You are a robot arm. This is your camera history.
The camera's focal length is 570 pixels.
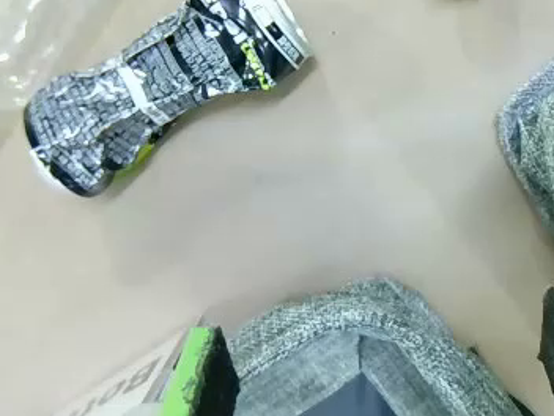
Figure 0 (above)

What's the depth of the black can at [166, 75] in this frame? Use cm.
23.5
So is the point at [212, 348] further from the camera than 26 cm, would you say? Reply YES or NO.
NO
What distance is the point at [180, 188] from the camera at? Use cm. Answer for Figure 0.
27.6
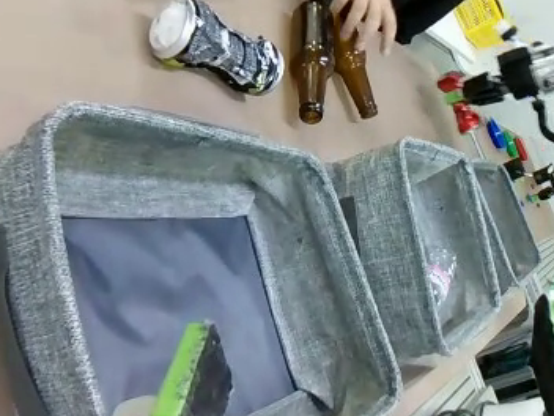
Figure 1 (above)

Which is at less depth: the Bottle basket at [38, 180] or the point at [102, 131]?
Bottle basket at [38, 180]
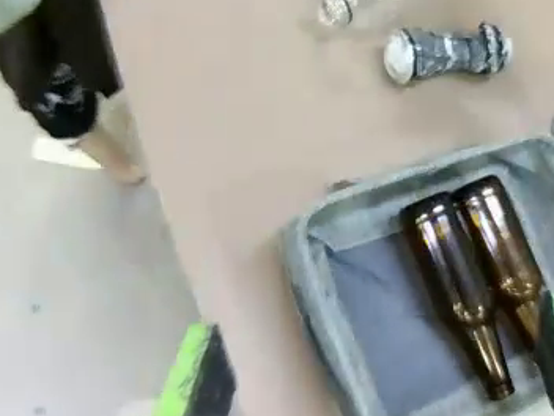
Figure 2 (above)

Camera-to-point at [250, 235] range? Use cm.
50.1
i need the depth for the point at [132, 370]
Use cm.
125.3
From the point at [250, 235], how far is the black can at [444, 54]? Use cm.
26.6
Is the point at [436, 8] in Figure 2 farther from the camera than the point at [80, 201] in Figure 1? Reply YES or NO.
YES
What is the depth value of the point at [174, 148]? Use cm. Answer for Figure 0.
27.8
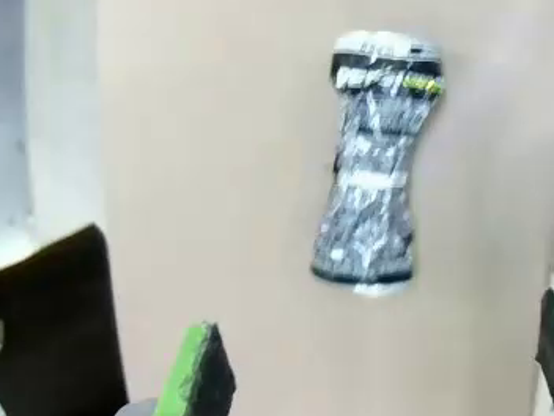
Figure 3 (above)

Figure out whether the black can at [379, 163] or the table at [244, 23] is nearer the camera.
black can
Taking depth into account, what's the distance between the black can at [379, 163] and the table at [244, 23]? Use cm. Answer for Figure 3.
13.1
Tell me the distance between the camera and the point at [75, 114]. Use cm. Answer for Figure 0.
23.8
